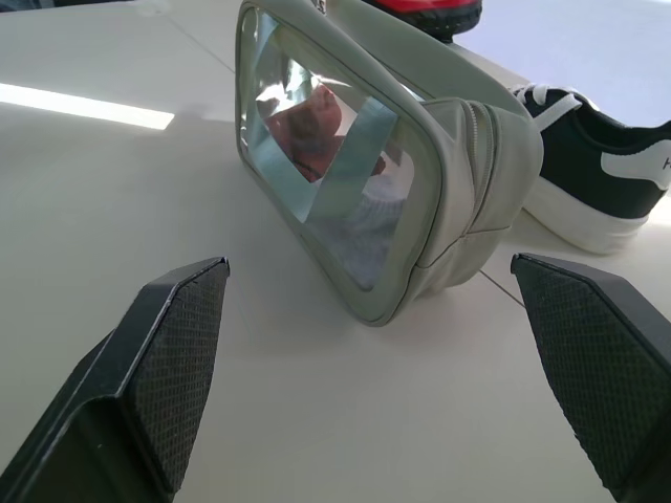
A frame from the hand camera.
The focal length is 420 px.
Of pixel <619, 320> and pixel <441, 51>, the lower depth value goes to pixel <619, 320>.
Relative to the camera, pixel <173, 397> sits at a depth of 6.7 cm.
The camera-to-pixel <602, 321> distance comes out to 6.9 cm.
